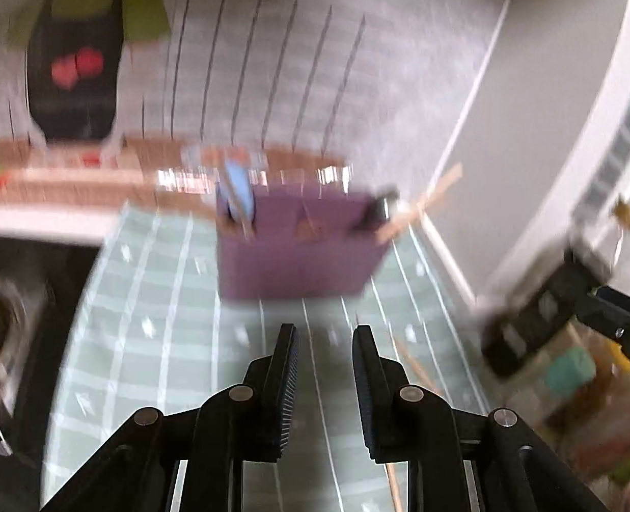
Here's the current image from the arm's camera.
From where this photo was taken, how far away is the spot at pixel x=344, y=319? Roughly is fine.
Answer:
36 centimetres
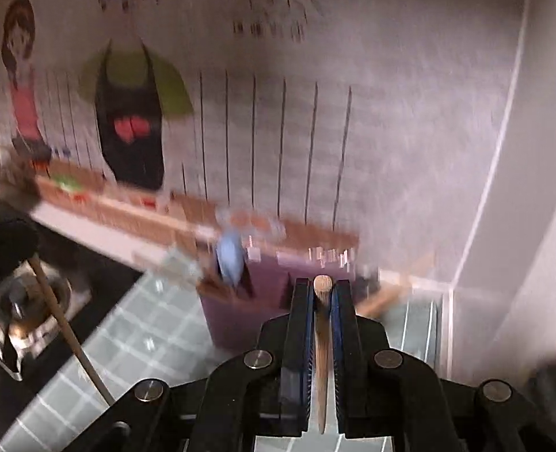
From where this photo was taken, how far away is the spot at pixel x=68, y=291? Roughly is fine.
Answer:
51 centimetres
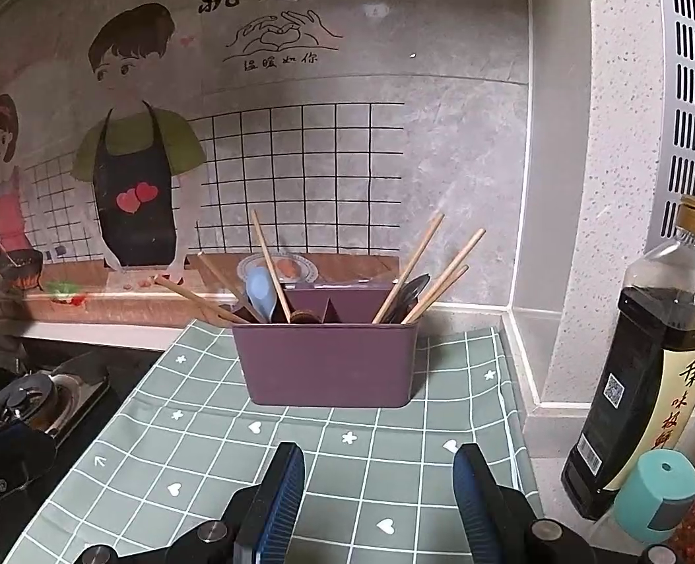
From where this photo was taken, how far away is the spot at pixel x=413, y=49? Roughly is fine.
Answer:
41 centimetres
